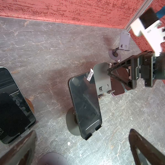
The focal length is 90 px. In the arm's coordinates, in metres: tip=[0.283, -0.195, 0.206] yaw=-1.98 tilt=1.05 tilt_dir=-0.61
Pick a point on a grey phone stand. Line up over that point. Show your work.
Grey phone stand: pixel (71, 121)
Spot straight below the gripper: (57, 140)
Offset right in the picture ≈ 0.034 m
Offset up in the picture ≈ 0.047 m
Picture right, in the arm's axes = (cos(yaw), sin(yaw)) = (cos(-1.98), sin(-1.98)) = (-0.398, -0.917)
Picture up, in the arm's axes = (-sin(yaw), cos(yaw)) = (0.917, -0.398)
Move = offset right × picture right + offset up × picture up = 0.034 × (-0.398, -0.917) + 0.047 × (0.917, -0.398) = (0.030, -0.050) m
Target = tip + move = (0.283, -0.195) + (0.030, -0.050) = (0.313, -0.245) m
Distance to move = √(0.030² + (-0.050)²) = 0.058 m
Lined up to begin with (within 0.02 m)? 0.058 ≥ 0.02, so no
